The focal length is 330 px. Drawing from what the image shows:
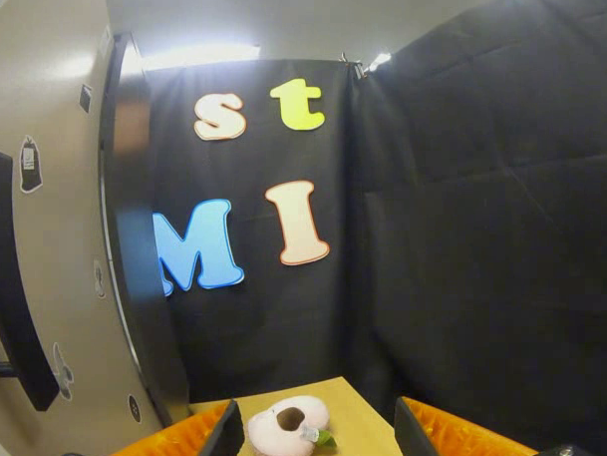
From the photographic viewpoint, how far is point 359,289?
1.054 feet

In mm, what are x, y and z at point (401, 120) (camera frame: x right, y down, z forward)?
(98, -128, 300)

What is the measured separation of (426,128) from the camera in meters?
0.27

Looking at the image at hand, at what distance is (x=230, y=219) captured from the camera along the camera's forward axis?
30.8 centimetres

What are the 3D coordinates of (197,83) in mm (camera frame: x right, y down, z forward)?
(-128, -202, 336)

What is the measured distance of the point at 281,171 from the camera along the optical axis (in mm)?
331

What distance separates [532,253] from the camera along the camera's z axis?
0.19 meters

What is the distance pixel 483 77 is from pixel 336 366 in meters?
0.35

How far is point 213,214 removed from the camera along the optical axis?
1.000 ft

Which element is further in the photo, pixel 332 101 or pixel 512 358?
pixel 332 101

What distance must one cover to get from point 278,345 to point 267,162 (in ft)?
0.71

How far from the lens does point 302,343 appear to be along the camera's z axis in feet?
1.00

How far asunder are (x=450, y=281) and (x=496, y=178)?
0.345ft

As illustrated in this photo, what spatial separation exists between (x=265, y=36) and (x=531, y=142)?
2.973ft

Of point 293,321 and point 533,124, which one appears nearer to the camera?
point 533,124

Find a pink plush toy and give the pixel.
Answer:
(286, 430)

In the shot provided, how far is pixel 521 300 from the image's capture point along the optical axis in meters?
0.19
